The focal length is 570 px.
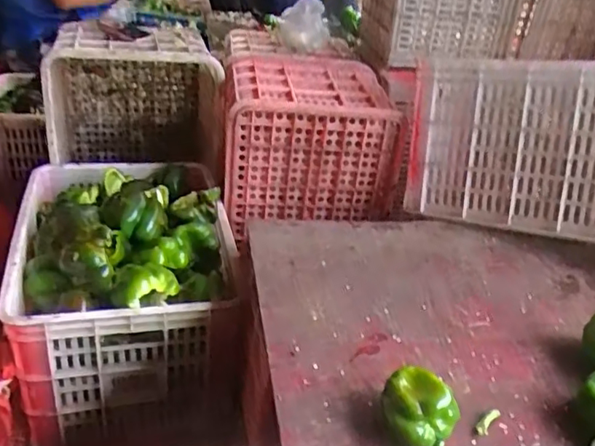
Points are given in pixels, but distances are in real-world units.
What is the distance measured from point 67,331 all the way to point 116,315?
3.00 inches

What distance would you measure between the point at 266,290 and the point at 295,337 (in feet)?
0.31

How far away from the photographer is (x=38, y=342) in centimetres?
86.9

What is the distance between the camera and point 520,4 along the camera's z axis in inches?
51.77

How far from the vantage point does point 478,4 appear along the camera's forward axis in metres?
1.31

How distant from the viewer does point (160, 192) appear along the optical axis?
118.2cm

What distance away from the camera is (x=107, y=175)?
1.28m

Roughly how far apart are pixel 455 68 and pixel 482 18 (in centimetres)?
39.6

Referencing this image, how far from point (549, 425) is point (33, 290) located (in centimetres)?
81.3

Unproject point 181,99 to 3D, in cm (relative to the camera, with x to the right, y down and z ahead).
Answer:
(-33.9, -36.2, 169.7)

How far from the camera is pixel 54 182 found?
139.3cm

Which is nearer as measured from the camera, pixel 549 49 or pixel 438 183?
pixel 438 183

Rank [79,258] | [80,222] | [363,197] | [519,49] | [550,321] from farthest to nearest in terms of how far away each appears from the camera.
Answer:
[519,49]
[363,197]
[80,222]
[79,258]
[550,321]

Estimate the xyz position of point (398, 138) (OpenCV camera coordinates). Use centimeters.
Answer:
(20.4, -17.1, 115.7)

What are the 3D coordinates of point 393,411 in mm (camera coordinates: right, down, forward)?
(104, 203, 612)

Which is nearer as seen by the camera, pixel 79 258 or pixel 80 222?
pixel 79 258

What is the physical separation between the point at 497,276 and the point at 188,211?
1.956ft

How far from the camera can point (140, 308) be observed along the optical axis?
2.899ft

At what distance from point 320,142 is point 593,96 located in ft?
1.61

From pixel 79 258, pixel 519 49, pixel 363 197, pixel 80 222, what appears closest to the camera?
pixel 79 258

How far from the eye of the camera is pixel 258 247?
2.928 feet

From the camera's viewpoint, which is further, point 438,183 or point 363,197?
point 363,197

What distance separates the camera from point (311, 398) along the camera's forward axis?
664 millimetres
